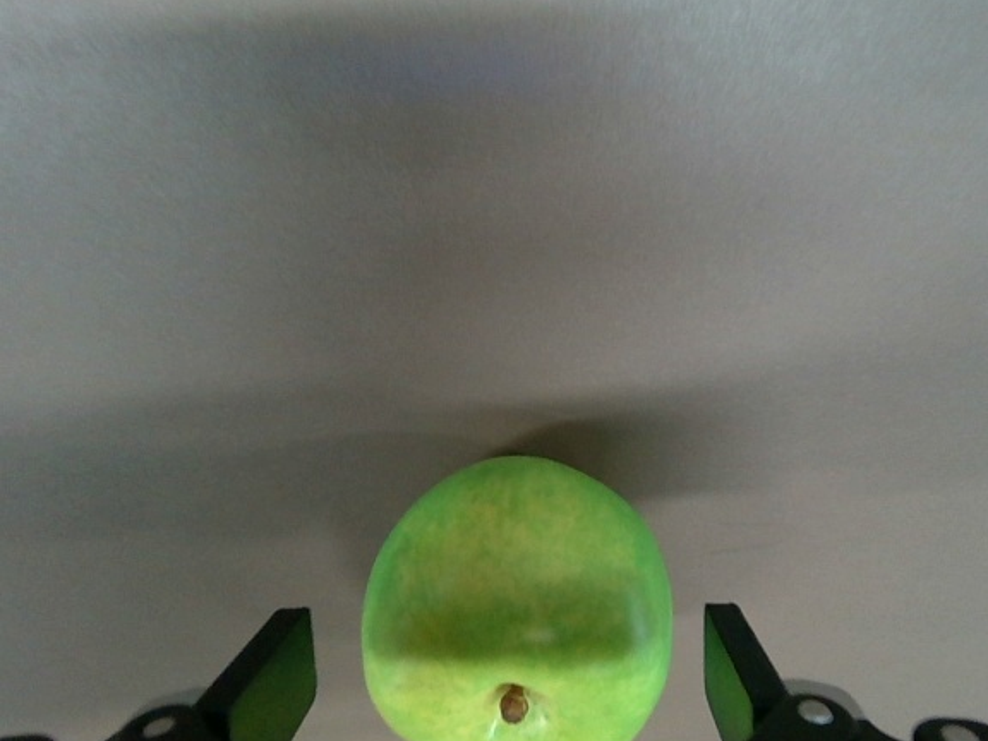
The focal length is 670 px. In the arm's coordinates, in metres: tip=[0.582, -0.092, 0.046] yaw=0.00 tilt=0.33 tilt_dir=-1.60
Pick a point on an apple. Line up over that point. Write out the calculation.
Apple: at (517, 614)
Going straight down, the gripper lands at: (509, 618)
Offset right in the picture: about 0.004 m
Offset up in the picture: about 0.016 m
Picture right, in the arm's axes = (cos(yaw), sin(yaw)) = (cos(0.00), sin(0.00)) = (1.000, 0.000)
Picture up, in the arm's axes = (-sin(yaw), cos(yaw)) = (0.000, 1.000)
Move = offset right * picture right + offset up * picture up = 0.004 * (1.000, 0.000) + 0.016 * (0.000, 1.000) = (0.004, 0.016) m
New position = tip + move = (0.582, -0.092) + (0.004, 0.016) = (0.586, -0.076) m
Distance to move = sqrt(0.004^2 + 0.016^2) = 0.016 m
Lined up before the move (within 0.02 m)? 0.016 < 0.02, so yes
